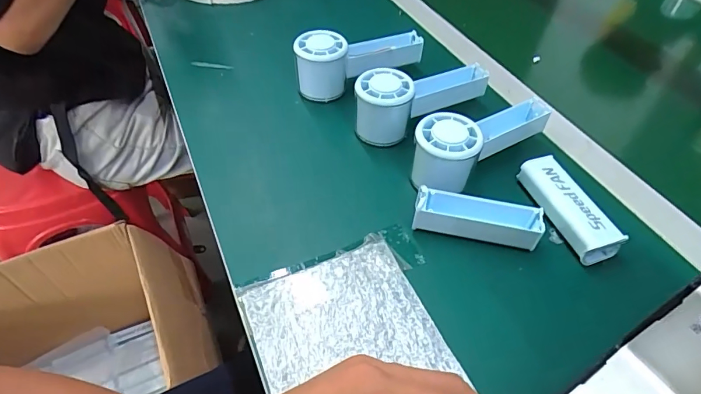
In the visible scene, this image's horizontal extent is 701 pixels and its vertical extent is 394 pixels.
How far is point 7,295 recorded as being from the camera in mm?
750

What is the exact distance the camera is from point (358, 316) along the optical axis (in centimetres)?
31.7

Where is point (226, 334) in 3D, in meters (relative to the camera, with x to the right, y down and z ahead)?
(-0.323, 0.357, 1.126)

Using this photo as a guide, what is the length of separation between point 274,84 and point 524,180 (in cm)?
31.0

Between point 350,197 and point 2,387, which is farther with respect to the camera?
point 350,197

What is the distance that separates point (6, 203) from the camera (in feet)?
2.494

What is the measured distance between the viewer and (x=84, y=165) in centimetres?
69.6

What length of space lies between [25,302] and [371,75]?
766 mm

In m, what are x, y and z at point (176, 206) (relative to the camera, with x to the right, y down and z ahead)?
(-0.503, 0.028, 1.250)

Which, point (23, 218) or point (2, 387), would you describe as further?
point (23, 218)

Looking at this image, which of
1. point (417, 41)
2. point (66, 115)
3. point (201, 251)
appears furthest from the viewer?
point (201, 251)

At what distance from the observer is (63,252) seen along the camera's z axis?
73.1 cm

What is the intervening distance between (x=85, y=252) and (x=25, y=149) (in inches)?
7.67

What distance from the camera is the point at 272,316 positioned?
0.316 metres

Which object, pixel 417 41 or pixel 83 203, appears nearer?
pixel 417 41

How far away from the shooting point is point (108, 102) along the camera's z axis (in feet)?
2.212

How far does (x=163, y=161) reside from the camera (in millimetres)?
745

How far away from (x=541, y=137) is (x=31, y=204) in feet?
2.725

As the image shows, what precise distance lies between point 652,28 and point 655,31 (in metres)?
0.017

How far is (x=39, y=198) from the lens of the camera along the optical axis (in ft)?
2.515

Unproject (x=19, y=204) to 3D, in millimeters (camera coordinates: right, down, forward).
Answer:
(-584, 14, 763)

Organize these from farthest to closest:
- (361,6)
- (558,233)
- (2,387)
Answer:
(361,6) → (558,233) → (2,387)

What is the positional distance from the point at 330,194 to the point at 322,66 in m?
0.267
